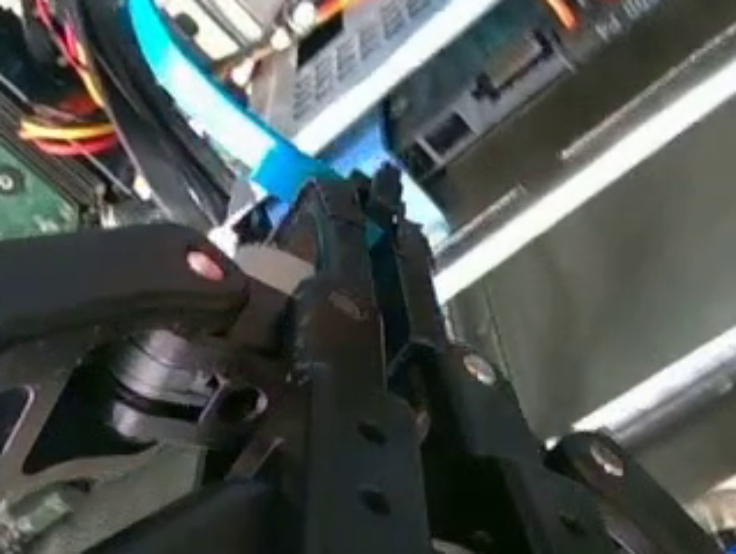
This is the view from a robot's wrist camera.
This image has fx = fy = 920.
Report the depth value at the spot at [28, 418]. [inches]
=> 3.6 inches.
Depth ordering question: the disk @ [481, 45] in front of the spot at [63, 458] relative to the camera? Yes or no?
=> No.
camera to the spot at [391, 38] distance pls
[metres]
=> 0.184 metres.
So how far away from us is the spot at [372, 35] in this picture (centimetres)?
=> 19.7 centimetres.
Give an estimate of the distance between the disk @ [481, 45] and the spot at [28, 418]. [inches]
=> 4.5 inches.
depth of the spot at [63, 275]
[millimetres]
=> 94 millimetres.
